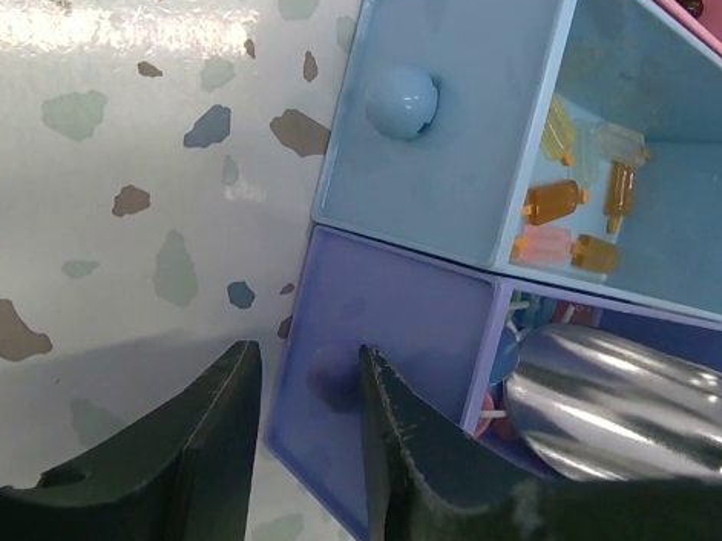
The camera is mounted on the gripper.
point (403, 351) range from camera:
5.6 inches
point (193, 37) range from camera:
6.1 inches
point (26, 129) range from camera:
5.3 inches
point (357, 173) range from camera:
6.5 inches
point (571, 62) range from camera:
7.4 inches
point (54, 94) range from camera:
5.4 inches
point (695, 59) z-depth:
6.5 inches
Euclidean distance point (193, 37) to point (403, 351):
3.9 inches
